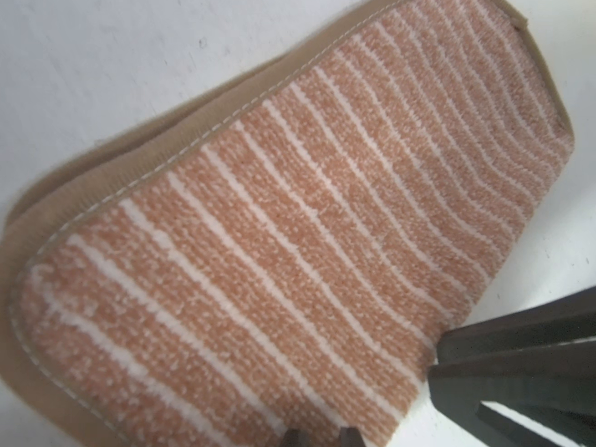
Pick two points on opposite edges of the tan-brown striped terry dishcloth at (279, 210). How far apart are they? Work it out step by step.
True size ≈ 12.5 cm
Endpoints: (163, 116), (437, 338)
Size in the image = sqrt((437 - 163)^2 + (338 - 116)^2) = 353 px
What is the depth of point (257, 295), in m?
0.098
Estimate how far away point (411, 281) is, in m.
0.121
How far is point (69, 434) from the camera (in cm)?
7.7
